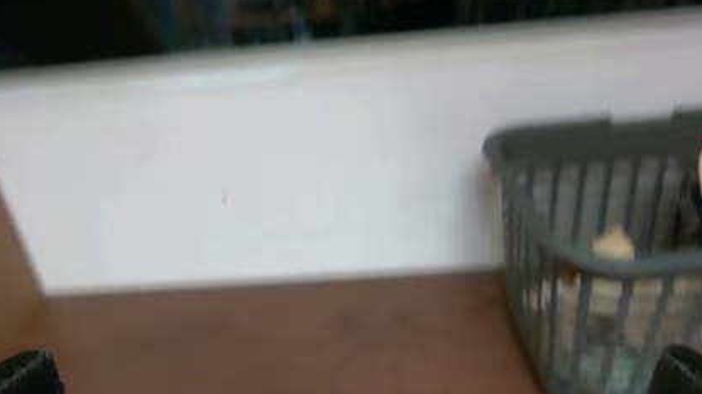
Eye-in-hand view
From the lens, the point at (142, 327) is about 33.5 in away.
The point at (170, 313) is at a depth of 34.4 in.
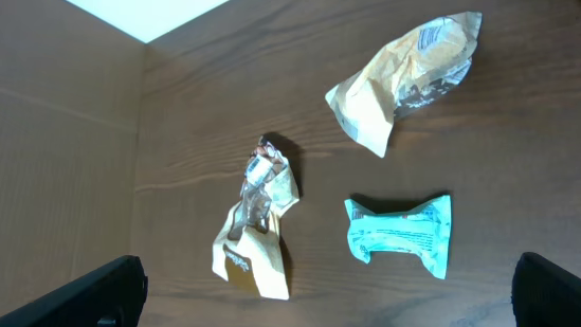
From the lens, the point at (56, 35) is about 25.2 in away.
The point at (54, 273) is at a depth of 22.9 in.
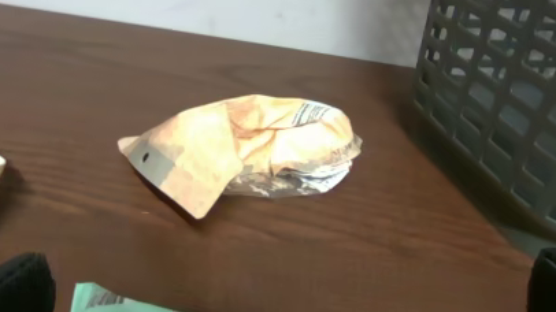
From the lens, the point at (466, 211) is about 15.3 in away.
The point at (434, 25) is at a depth of 15.5 in.
